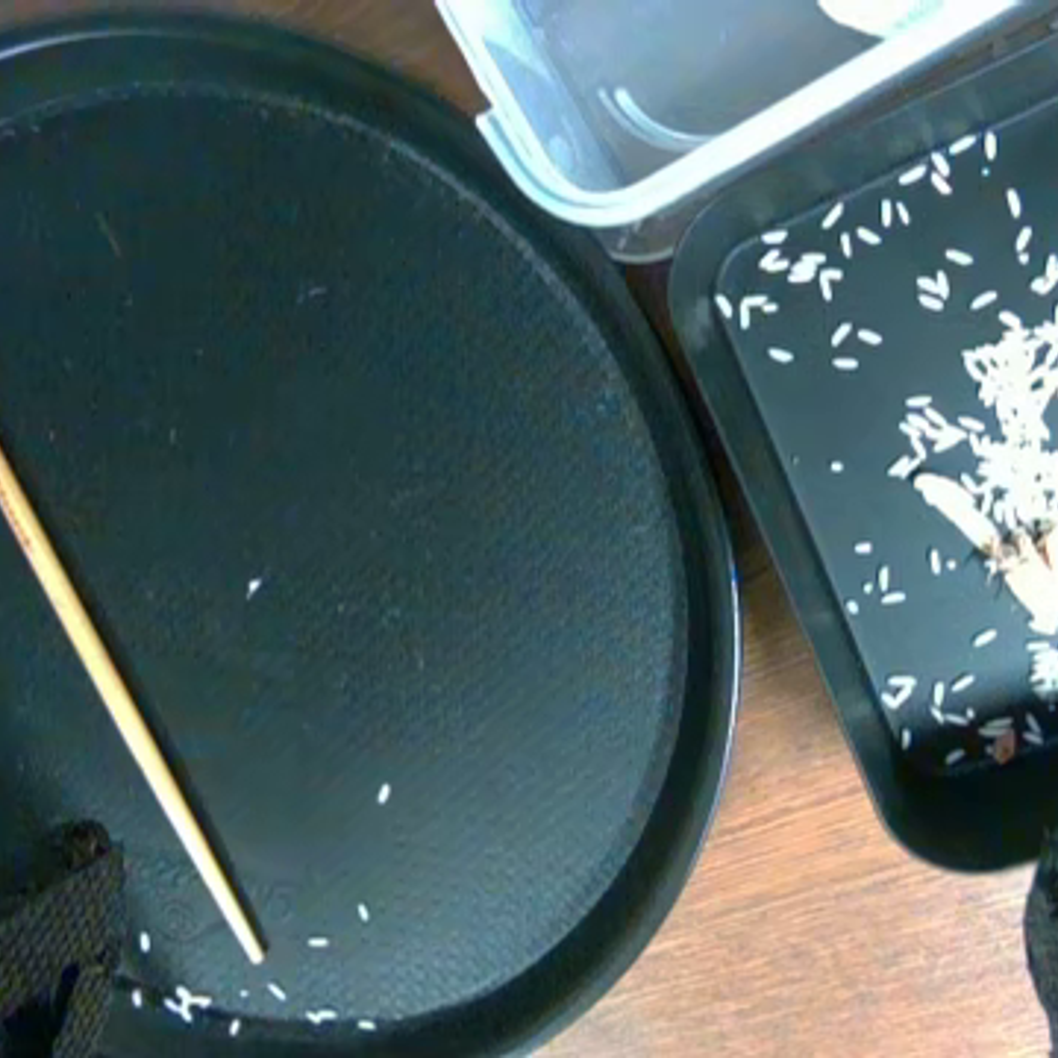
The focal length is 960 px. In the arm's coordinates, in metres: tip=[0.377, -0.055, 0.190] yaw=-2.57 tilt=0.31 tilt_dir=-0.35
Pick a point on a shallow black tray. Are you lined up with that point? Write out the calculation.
Shallow black tray: at (818, 442)
Spot straight below the gripper: (697, 529)
Offset right in the picture ≈ 0.033 m
Offset up in the picture ≈ 0.026 m
Picture right, in the arm's axes = (cos(yaw), sin(yaw)) = (cos(-2.57), sin(-2.57)) = (-0.841, -0.541)
Picture up, in the arm's axes = (-sin(yaw), cos(yaw)) = (0.541, -0.841)
Move = offset right × picture right + offset up × picture up = 0.033 × (-0.841, -0.541) + 0.026 × (0.541, -0.841) = (-0.014, -0.040) m
New position = tip + move = (0.377, -0.055) + (-0.014, -0.040) = (0.363, -0.095) m
Distance to move = √((-0.014)² + (-0.040)²) = 0.042 m
Lined up (within 0.02 m)? 0.042 ≥ 0.02, so no
